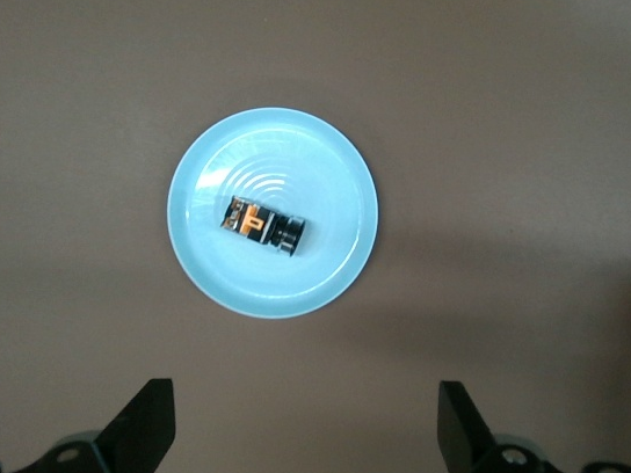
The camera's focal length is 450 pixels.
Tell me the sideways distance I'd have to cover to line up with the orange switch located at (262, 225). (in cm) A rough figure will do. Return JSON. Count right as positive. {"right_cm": -5}
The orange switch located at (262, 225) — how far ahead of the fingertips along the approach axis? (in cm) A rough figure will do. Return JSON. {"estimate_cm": 22}
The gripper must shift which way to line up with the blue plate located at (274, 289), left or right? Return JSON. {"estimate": "left"}
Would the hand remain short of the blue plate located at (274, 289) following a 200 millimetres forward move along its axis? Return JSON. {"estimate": true}
